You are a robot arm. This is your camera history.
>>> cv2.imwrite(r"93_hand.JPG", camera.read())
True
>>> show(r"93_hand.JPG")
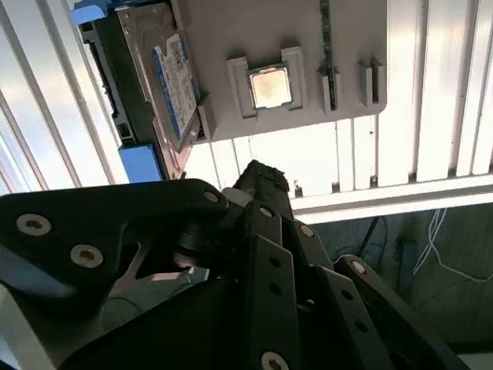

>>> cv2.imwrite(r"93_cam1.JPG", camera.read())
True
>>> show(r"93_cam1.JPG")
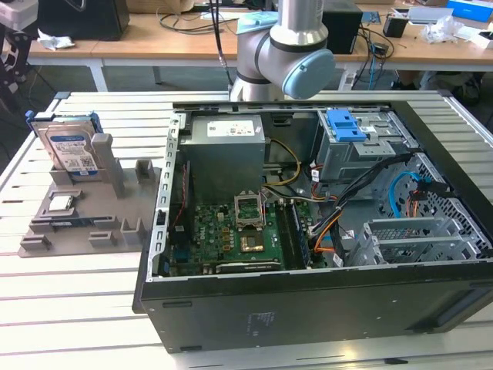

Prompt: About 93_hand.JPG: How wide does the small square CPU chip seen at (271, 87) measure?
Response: 3.5 centimetres

